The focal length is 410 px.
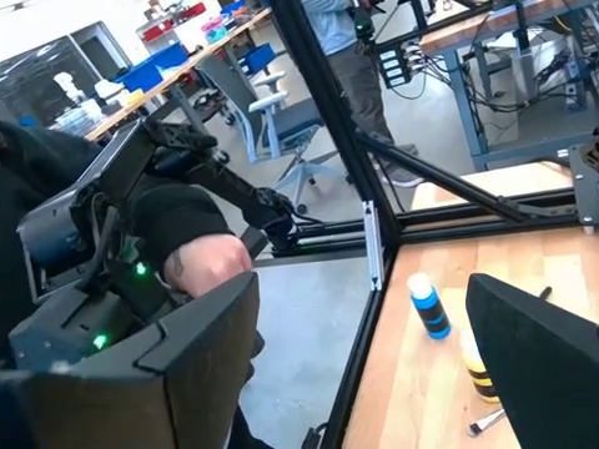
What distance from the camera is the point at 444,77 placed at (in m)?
1.775

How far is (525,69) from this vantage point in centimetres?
238.4

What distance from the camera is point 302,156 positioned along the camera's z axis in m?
3.137

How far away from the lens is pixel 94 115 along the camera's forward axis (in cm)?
327.5

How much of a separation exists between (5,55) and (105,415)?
18.813ft

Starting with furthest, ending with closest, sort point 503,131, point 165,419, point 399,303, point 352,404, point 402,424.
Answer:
1. point 503,131
2. point 399,303
3. point 352,404
4. point 402,424
5. point 165,419

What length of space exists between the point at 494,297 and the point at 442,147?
101.29 inches

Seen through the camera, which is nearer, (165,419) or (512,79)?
(165,419)

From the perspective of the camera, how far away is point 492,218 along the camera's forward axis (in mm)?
648

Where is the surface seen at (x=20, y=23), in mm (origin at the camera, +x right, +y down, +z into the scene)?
(-3016, -2188, 4584)

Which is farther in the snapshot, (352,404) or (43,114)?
(43,114)

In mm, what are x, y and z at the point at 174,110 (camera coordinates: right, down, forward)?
(-1173, -1077, 3898)

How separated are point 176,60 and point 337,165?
2071 mm

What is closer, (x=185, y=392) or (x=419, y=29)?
(x=185, y=392)

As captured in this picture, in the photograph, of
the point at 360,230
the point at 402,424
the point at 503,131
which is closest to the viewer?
the point at 402,424

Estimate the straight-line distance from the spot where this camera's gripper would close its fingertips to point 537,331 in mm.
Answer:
44

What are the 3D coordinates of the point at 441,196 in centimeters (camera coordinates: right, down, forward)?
(28.1, -5.6, 78.6)

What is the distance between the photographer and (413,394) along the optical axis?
50.2cm

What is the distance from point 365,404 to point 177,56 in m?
4.087

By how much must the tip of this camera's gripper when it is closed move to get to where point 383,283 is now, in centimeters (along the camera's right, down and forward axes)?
(12.4, 8.2, 56.7)

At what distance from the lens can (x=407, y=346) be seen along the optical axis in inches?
22.13

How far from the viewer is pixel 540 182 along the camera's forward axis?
679mm

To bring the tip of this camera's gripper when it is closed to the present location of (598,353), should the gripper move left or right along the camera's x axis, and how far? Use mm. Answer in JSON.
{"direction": "right", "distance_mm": 29}

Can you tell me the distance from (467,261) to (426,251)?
0.264 feet

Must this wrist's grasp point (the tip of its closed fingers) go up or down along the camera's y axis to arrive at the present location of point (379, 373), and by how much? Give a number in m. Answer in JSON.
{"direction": "down", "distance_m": 0.187}

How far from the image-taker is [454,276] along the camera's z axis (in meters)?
0.617

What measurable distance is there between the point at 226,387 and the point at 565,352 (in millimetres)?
64
